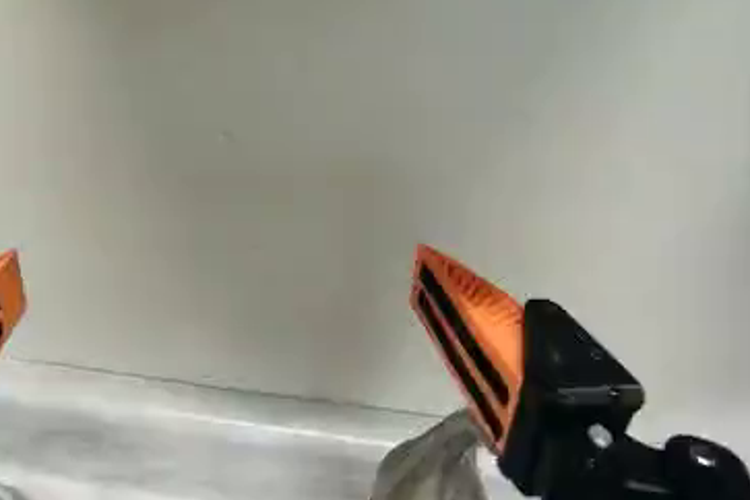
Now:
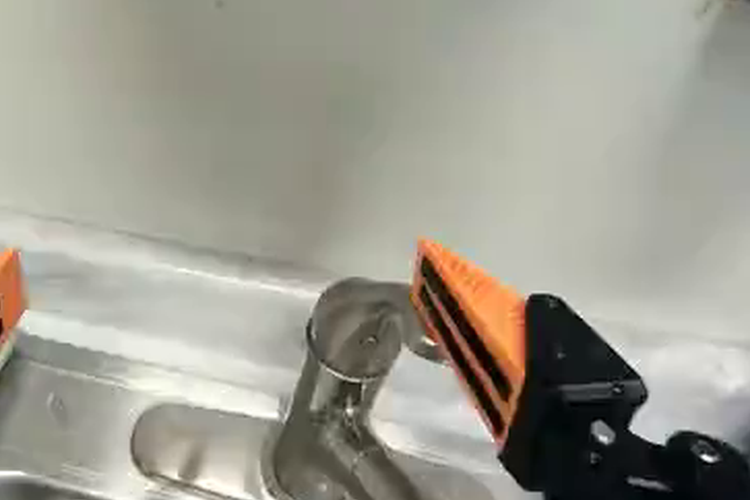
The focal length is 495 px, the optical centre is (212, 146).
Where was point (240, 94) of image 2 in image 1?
[257, 223]
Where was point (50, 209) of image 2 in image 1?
[55, 355]
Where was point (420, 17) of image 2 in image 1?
[450, 133]
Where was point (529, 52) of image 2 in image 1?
[579, 161]
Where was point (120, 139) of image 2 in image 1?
[128, 278]
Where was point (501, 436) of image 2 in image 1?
on the gripper
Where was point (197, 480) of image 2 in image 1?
out of view
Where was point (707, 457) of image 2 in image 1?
on the gripper
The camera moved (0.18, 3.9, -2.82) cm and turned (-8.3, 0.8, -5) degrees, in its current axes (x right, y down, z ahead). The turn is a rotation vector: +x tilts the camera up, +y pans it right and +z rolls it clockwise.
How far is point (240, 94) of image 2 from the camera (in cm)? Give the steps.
In image 1: (257, 223)
Lens distortion: small
With the camera's turn undone = (257, 223) rotated by (8.3, -0.8, 5) degrees = (246, 154)
Disparity in y = 154 - 94 = 60 px
Pixels from centre = 154 - 146 = 8 px
Depth = (focal length · move down - pixels from centre · move ahead) / disparity = (495 · 3.9 - 8 · (-2.82)) / 60 = (1930.5 - (-22.56)) / 60 = 1953.06 / 60 = 32.6 cm
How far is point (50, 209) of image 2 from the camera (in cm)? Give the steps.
In image 1: (55, 355)
Lens distortion: small
With the camera's turn undone = (55, 355) rotated by (8.3, -0.8, 5) degrees = (41, 262)
Disparity in y = 262 - 209 = 53 px
Pixels from centre = 262 - 146 = 116 px
Depth = (focal length · move down - pixels from centre · move ahead) / disparity = (495 · 3.9 - 116 · (-2.82)) / 53 = (1930.5 - (-327.12)) / 53 = 2257.62 / 53 = 42.6 cm
